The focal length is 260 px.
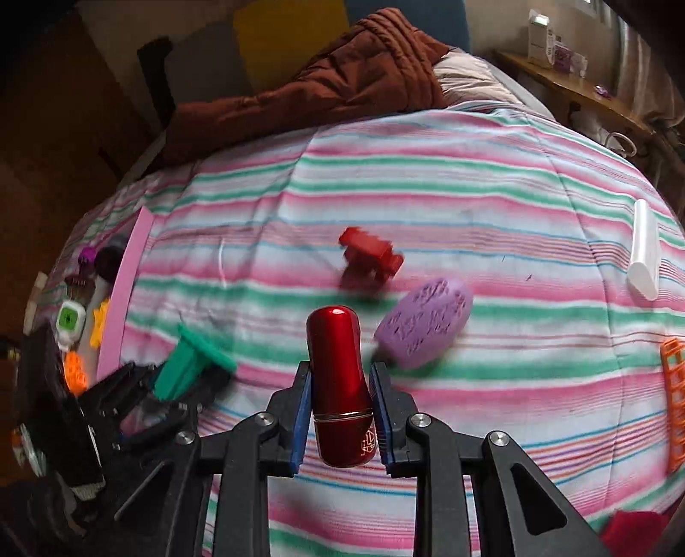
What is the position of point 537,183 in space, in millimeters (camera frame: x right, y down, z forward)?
(222, -132, 214)

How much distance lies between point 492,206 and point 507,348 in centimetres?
13.8

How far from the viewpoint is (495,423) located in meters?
0.134

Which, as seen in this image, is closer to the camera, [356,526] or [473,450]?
[473,450]

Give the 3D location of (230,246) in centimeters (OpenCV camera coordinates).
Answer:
(-11.4, -5.5, 25.1)

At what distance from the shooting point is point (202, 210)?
0.294 metres

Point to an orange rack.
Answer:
(674, 398)

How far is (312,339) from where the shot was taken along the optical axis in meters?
0.116

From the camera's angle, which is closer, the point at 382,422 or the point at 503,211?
the point at 382,422

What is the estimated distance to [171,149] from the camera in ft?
1.152

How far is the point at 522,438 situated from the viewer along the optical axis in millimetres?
123

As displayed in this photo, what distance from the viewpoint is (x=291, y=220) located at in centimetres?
24.8

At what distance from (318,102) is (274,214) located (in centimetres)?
20.8

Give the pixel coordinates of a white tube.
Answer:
(644, 253)

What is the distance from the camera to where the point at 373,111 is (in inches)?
12.28

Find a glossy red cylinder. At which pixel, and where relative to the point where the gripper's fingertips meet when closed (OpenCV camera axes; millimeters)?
(341, 386), offset (-1, -2, -28)

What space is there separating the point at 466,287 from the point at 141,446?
0.236 metres

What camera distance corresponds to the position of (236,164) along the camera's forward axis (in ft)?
1.090

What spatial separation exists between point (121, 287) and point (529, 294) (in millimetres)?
420

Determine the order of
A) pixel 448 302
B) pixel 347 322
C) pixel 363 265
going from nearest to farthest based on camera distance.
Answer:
pixel 347 322 < pixel 448 302 < pixel 363 265
